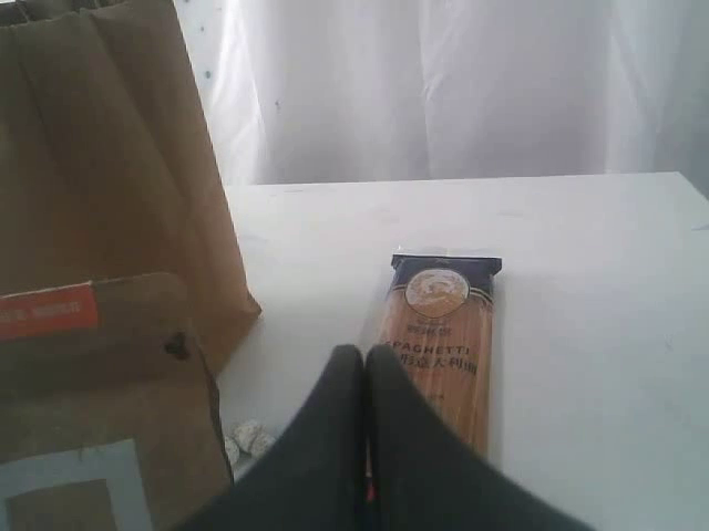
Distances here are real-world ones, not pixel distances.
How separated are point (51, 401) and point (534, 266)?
1.401 ft

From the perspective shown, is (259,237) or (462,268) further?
(259,237)

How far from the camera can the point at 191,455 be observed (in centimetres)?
24.0

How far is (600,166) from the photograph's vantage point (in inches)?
30.90

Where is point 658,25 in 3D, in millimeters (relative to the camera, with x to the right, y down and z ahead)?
(375, -265, 678)

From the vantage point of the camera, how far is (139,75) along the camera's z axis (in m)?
0.32

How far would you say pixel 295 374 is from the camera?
415 millimetres

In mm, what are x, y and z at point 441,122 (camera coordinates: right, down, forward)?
(127, -172, 790)

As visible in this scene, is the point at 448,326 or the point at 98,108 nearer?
the point at 98,108

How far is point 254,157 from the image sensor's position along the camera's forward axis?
0.87 meters

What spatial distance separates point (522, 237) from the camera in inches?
22.97

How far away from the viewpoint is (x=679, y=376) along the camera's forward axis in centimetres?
38.4

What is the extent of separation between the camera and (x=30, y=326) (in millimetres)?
217

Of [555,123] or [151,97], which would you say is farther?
[555,123]

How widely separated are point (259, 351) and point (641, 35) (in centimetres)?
60.8

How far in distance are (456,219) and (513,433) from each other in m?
0.32

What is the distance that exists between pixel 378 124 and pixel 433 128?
0.08 m

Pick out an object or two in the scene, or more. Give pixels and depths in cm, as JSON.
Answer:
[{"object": "spaghetti packet", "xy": [438, 333], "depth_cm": 40.5}]
